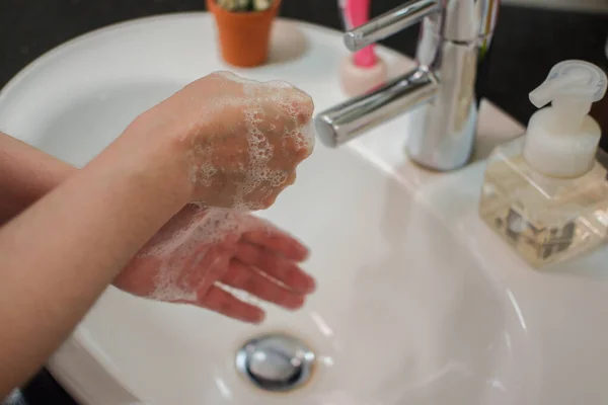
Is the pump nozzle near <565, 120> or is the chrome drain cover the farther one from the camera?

the chrome drain cover

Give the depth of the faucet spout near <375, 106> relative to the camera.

66.7cm

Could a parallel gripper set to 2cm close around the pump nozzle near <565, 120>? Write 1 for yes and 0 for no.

0

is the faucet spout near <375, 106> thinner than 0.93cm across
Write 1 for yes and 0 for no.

0

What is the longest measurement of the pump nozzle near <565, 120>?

7.3cm

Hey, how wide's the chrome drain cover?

5.7cm

